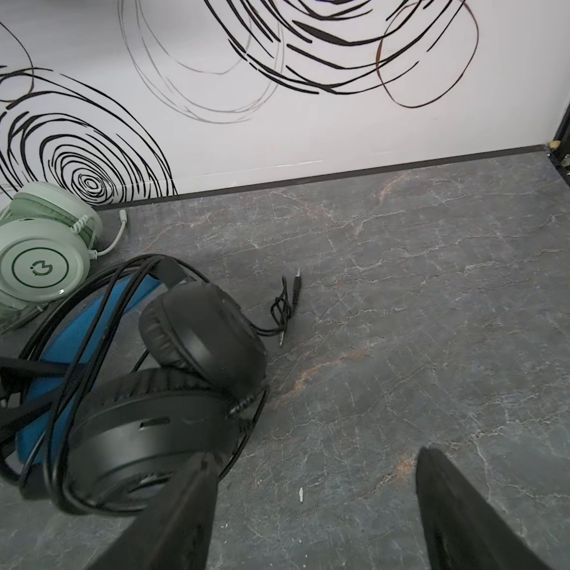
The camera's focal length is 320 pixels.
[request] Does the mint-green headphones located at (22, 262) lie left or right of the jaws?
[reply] left
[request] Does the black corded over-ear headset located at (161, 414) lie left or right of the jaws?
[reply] left
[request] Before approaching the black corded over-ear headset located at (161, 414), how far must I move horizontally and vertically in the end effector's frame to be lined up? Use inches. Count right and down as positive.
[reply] -3.2, 1.9
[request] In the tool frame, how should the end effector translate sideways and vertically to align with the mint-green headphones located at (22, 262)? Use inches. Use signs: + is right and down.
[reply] -13.0, 2.2
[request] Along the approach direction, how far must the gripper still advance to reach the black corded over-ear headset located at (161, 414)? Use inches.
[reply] 2.5
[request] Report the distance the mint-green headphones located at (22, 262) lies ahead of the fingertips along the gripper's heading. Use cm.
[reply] 27.8
